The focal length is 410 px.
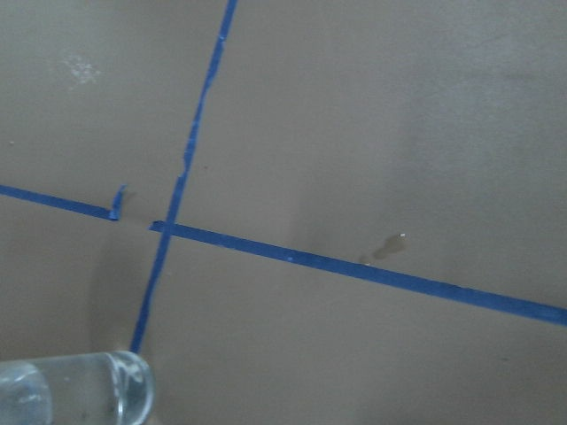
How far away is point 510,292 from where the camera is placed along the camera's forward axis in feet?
0.84

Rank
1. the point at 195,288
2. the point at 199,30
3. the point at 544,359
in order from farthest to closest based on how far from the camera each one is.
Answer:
the point at 199,30 → the point at 195,288 → the point at 544,359

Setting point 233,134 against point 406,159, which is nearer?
point 406,159

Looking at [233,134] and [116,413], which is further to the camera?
[233,134]

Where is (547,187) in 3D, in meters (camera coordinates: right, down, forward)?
(0.168, -0.015, 0.260)

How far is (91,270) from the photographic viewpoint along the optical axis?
37.0 cm

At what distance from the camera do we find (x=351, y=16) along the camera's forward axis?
1.092 ft

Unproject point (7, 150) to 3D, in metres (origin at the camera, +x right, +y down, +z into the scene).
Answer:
(-0.299, -0.066, 0.441)

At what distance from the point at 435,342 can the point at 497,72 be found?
190 millimetres

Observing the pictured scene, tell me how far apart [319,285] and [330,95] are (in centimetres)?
14.9

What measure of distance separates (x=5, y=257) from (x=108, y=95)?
0.19 metres

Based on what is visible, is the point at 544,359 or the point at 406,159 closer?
the point at 544,359

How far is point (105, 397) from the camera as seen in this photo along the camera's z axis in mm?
280

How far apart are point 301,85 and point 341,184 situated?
0.09 m

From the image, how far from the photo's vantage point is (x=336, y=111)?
0.32 meters

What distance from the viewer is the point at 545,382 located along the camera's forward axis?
240 millimetres

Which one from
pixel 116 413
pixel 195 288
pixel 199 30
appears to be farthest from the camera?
pixel 199 30

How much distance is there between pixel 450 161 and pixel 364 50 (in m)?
0.11

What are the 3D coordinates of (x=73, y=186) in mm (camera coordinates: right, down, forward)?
(-206, -24, 398)

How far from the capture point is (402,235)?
11.21 inches

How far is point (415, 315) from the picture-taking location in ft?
0.89

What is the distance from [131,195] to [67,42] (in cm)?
20.7

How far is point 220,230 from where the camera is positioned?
1.095ft
